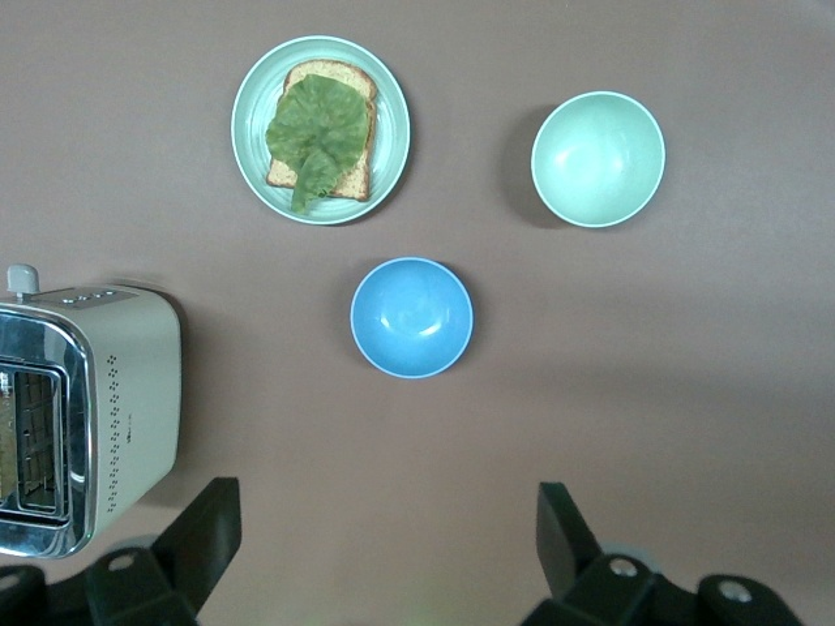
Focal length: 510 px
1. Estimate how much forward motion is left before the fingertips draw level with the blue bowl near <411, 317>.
44.3 centimeters
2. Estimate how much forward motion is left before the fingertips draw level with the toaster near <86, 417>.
29.6 centimeters
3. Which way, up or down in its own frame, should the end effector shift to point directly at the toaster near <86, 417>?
down
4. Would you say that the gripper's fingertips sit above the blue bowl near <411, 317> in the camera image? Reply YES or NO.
NO
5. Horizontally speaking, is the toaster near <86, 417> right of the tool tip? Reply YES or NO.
NO
